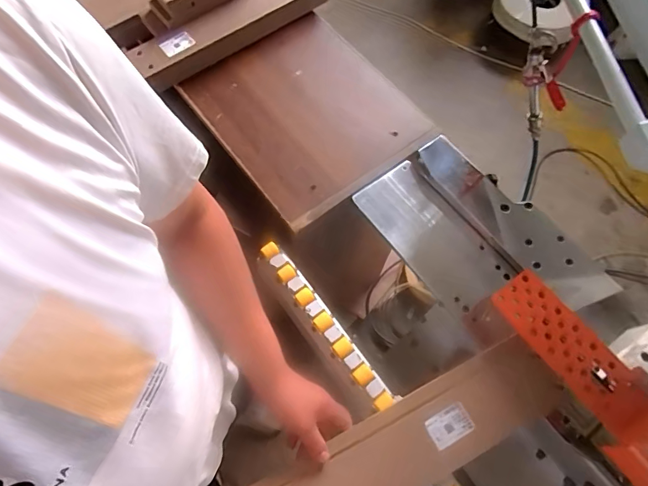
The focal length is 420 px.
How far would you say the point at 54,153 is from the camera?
22.2 cm

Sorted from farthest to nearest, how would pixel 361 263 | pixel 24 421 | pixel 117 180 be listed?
pixel 361 263 → pixel 117 180 → pixel 24 421

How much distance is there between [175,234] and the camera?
445 mm

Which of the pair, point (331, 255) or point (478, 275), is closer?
point (478, 275)

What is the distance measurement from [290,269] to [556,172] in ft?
5.61

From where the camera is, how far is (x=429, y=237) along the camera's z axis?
0.73 metres

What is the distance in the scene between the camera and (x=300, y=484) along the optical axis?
0.56 meters

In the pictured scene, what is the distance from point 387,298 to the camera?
1.62m

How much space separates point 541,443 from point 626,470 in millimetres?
163

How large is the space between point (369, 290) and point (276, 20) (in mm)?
969

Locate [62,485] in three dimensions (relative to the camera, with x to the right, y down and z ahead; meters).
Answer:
(-0.150, 0.139, 0.234)

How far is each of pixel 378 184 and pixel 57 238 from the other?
1.956 ft

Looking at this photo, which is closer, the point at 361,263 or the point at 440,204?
the point at 440,204

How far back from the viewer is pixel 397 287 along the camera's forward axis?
1597mm

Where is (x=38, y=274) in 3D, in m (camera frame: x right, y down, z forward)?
(-0.146, 0.016, 0.209)

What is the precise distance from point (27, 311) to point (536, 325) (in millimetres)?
592

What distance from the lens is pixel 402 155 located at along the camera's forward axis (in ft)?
2.56

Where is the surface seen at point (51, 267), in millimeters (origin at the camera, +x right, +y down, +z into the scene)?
(-144, 13, 216)

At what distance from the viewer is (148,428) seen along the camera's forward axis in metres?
0.29

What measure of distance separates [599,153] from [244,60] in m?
1.76

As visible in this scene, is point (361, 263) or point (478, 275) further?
point (361, 263)

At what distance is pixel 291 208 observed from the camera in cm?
72.9

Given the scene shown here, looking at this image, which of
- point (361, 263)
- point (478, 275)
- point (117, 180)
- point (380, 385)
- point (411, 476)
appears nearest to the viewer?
point (117, 180)
